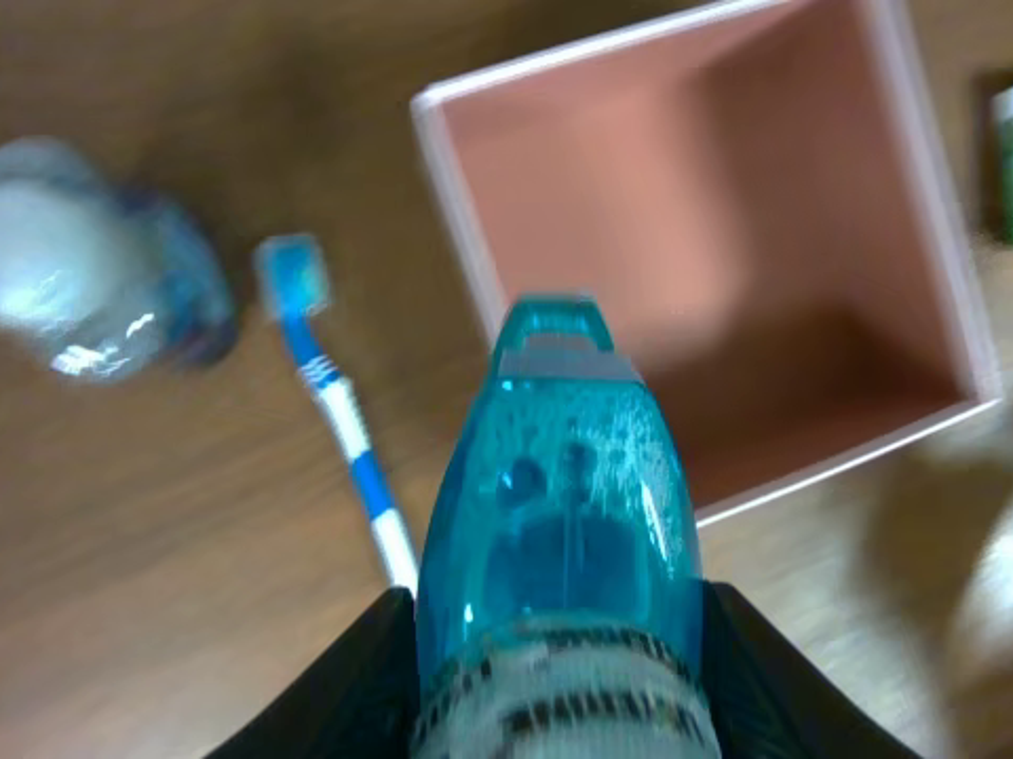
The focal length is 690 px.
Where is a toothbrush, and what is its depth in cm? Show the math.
Pixel: (290, 262)
Endpoints: (280, 237), (378, 551)
Size in the image = sqrt((378 - 280)^2 + (551 - 237)^2) = 329 px
Actual size: about 16.1 cm
Depth = focal length * actual size / size in the image = 690 * 16.1 / 329 = 33.8 cm
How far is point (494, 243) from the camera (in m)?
0.344
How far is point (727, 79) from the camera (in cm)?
35.4
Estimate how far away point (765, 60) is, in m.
0.352
